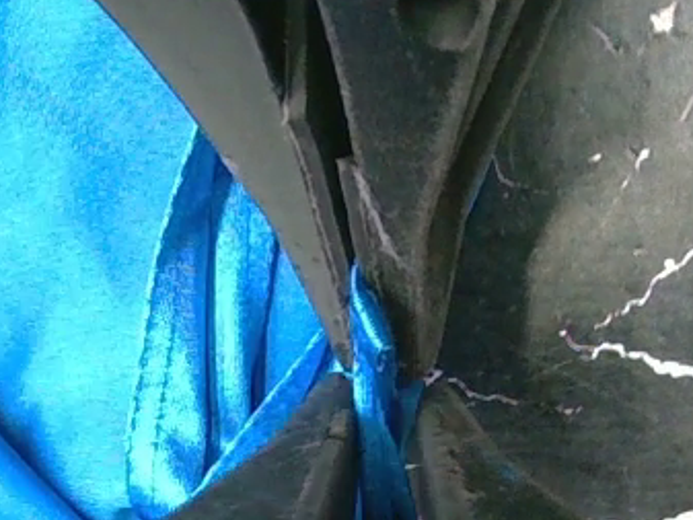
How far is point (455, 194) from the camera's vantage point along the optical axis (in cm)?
13.7

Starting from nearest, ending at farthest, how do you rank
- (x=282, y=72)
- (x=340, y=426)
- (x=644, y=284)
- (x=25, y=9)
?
1. (x=282, y=72)
2. (x=340, y=426)
3. (x=644, y=284)
4. (x=25, y=9)

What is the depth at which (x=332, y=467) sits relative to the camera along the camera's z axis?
10.9cm

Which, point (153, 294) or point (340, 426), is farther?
point (153, 294)

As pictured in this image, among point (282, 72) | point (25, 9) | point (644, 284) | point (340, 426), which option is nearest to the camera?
point (282, 72)

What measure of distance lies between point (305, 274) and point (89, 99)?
0.086 metres

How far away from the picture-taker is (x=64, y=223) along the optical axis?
0.625ft

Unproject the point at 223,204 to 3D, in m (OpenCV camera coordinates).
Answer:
(-0.024, -0.011, 0.180)

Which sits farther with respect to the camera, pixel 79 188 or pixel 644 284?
pixel 79 188

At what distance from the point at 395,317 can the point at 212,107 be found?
0.044 meters

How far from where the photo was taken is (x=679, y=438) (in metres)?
0.167

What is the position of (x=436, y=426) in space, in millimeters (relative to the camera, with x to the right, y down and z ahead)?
(13, 23, 124)

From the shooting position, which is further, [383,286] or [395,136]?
[383,286]

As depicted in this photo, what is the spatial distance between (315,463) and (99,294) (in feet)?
0.321

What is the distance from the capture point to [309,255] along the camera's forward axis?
0.122 meters

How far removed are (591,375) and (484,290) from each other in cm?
2.7

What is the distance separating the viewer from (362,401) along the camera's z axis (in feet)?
0.426

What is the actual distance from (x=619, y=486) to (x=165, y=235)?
102mm

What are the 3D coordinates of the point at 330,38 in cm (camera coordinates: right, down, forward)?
(-0.1, -2.2, 8.8)

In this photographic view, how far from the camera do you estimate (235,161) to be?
0.110 m

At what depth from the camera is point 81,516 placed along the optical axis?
18.1 centimetres

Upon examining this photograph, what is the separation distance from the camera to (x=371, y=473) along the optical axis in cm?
13.0

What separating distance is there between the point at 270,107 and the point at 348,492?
0.186 feet
